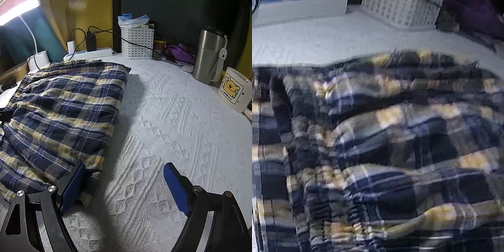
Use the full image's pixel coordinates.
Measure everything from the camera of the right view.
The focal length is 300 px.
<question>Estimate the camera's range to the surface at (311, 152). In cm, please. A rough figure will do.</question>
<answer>Roughly 14 cm.</answer>
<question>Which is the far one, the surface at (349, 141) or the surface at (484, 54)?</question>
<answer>The surface at (484, 54).</answer>
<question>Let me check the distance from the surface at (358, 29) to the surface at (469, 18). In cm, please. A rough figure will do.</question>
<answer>Roughly 24 cm.</answer>
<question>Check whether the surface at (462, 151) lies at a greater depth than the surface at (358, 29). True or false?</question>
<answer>False.</answer>
